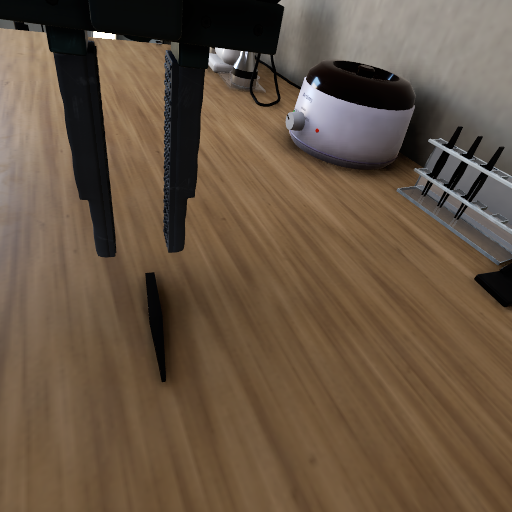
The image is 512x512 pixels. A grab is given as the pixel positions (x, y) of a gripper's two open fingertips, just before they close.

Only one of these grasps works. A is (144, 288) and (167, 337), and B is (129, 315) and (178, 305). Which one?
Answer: B

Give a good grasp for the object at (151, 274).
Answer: [[133, 324], [178, 318]]

